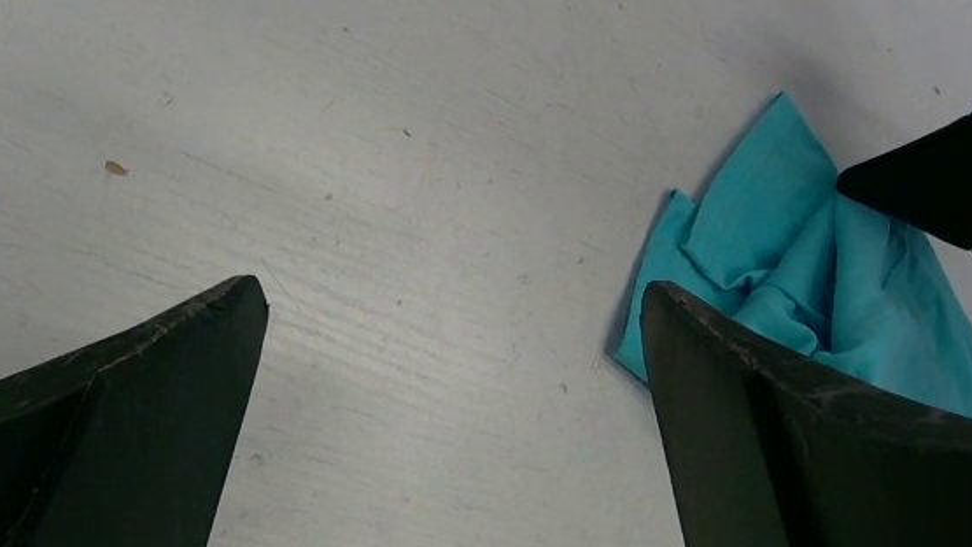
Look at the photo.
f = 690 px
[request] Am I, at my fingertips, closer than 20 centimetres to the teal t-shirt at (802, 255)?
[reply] no
